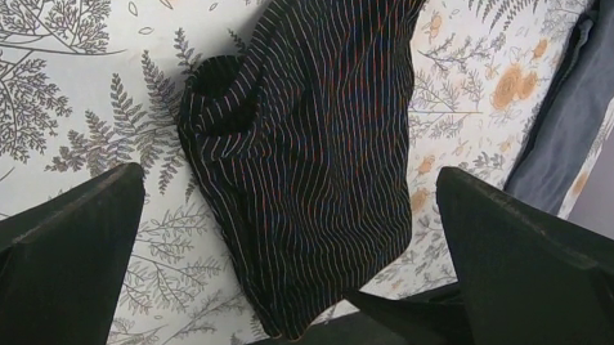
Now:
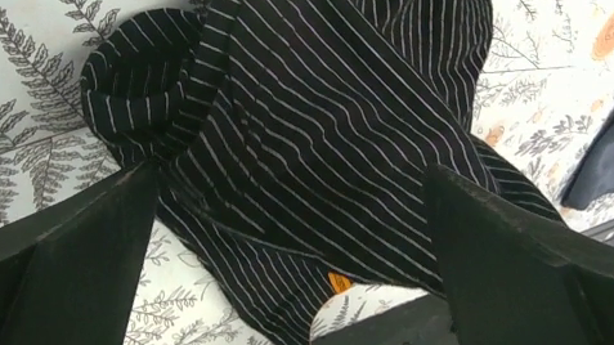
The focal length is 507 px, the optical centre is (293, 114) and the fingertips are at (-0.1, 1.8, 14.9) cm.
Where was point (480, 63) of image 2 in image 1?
[411, 106]
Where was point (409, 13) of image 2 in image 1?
[361, 69]
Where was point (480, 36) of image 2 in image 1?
[407, 90]
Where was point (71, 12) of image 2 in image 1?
[178, 54]
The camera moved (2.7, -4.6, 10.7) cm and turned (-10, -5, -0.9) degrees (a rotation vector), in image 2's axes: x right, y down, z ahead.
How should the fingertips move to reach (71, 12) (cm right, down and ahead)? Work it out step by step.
Same point in image 1: (178, 54)
Lens distortion: small
Corrected for the turn = (178, 54) rotated by (10, 5, 0.9) degrees = (222, -38)
Parallax in x = 222 - 71 = 151 px
Pixels from centre = 222 - 293 = -71 px
Depth = (focal length * move right - pixels from centre * move ahead) / parallax = (507 * 2.7 - (-71) * 10.7) / 151 = (1368.9 - (-759.7)) / 151 = 2128.6 / 151 = 14.1 cm
Right of the camera = (x - centre x) * depth / focal length = (71 - 293) * 14.1 / 507 = -6.2 cm
Down from the camera = (y - centre y) * depth / focal length = (12 - 114) * 14.1 / 507 = -2.8 cm
Offset = (right, down, depth) - fingertips = (-6.2, -2.8, 14.1) - (-0.1, 1.8, 14.9) = (-6.1, -4.6, -0.8) cm
Between the fingers? no
